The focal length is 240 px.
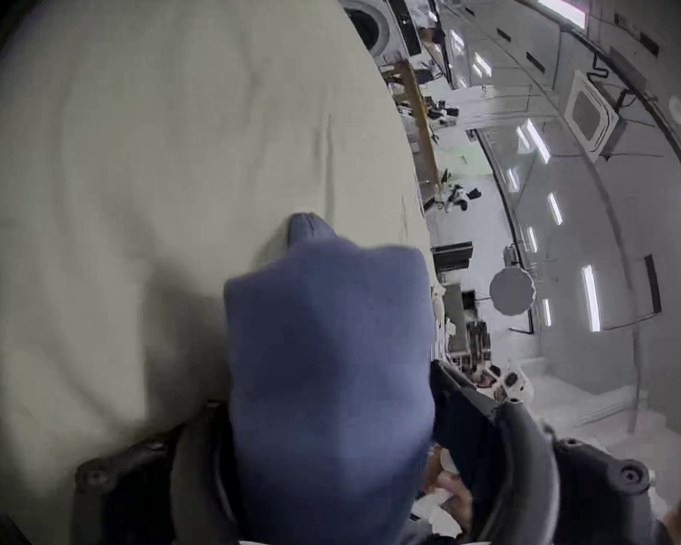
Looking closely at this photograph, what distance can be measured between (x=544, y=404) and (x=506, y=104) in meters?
10.040

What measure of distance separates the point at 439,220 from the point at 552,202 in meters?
4.151

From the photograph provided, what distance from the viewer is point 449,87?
4.984 meters

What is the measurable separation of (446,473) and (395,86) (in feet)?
24.012

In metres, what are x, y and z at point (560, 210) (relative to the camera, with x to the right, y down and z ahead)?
(6.728, -2.052, 5.023)

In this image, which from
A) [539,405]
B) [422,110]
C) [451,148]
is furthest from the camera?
[539,405]

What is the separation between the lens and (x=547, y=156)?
326.2cm

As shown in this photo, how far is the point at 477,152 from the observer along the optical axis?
448.5cm

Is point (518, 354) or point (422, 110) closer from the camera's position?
point (422, 110)

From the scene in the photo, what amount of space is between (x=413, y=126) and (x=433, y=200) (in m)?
1.544

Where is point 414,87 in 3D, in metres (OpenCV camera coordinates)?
(0.470, -1.275, 1.243)

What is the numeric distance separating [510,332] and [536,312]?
53.84 inches

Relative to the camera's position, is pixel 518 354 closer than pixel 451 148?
No

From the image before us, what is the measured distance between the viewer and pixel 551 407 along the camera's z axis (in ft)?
17.146

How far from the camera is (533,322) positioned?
6928mm

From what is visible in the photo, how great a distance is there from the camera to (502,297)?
10.917ft

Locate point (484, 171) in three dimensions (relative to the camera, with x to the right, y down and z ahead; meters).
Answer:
(3.107, -2.292, 4.268)

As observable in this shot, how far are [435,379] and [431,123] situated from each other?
477.9 centimetres

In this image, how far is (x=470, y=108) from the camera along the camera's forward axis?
4.899 metres

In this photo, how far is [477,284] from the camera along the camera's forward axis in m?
7.498

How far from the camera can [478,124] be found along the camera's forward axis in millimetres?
5285

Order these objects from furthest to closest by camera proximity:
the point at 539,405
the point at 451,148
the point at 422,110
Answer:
the point at 539,405, the point at 451,148, the point at 422,110
